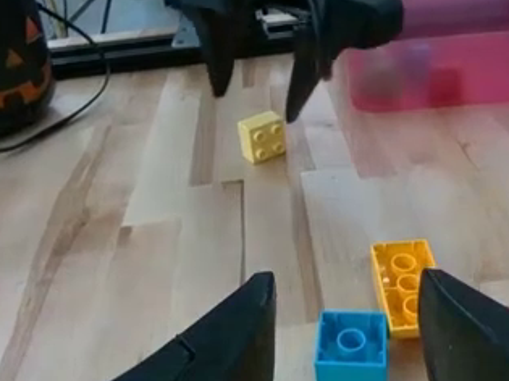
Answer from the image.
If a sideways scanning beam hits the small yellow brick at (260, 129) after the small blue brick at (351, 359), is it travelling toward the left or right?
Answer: Left.
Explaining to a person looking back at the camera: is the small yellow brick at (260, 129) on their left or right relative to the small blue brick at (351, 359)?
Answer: Right.
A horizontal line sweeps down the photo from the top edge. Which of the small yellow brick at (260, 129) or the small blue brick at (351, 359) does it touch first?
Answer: The small yellow brick.
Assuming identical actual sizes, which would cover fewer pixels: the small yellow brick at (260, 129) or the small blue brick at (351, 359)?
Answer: The small yellow brick.
